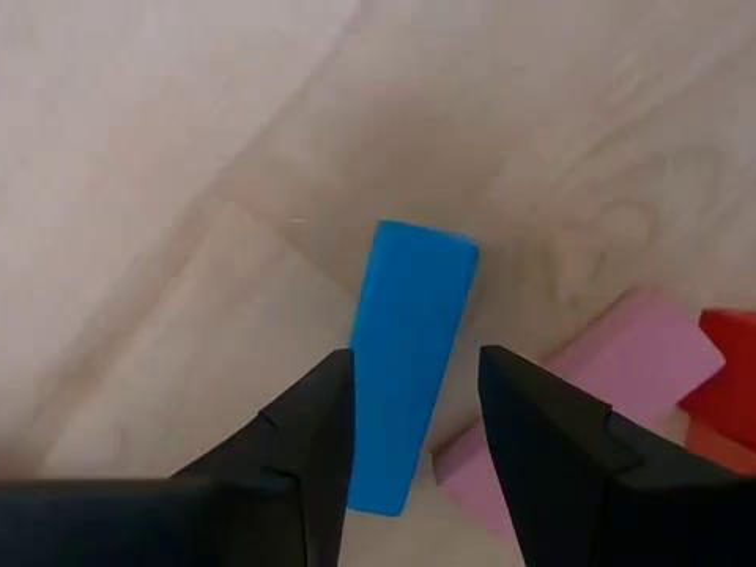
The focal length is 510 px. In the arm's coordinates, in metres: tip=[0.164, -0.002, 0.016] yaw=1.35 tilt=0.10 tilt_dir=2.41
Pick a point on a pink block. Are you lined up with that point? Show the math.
Pink block: pixel (613, 355)
Going straight down, the gripper lands at: (405, 357)
Offset right in the image ≈ 0.050 m
Offset up in the image ≈ -0.001 m
Image right, in the arm's axes = (cos(yaw), sin(yaw)) = (cos(1.35), sin(1.35)) = (0.219, 0.976)
Image up, in the arm's axes = (-sin(yaw), cos(yaw)) = (-0.976, 0.219)
Move = offset right × image right + offset up × image up = 0.050 × (0.219, 0.976) + (-0.001) × (-0.976, 0.219) = (0.012, 0.049) m
Goal = tip + move = (0.164, -0.002) + (0.012, 0.049) = (0.176, 0.047) m
Distance to move = √(0.012² + 0.049²) = 0.050 m
Lined up (within 0.02 m)? 0.050 ≥ 0.02, so no
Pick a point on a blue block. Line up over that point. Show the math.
Blue block: pixel (411, 300)
Going straight down, the gripper lands at: (405, 357)
Offset right in the image ≈ 0.002 m
Offset up in the image ≈ 0.014 m
Image right, in the arm's axes = (cos(yaw), sin(yaw)) = (cos(1.35), sin(1.35)) = (0.219, 0.976)
Image up, in the arm's axes = (-sin(yaw), cos(yaw)) = (-0.976, 0.219)
Move = offset right × image right + offset up × image up = 0.002 × (0.219, 0.976) + 0.014 × (-0.976, 0.219) = (-0.013, 0.005) m
Goal = tip + move = (0.164, -0.002) + (-0.013, 0.005) = (0.151, 0.003) m
Distance to move = √((-0.013)² + 0.005²) = 0.014 m
Lined up before moving (within 0.02 m)? 0.014 < 0.02, so yes
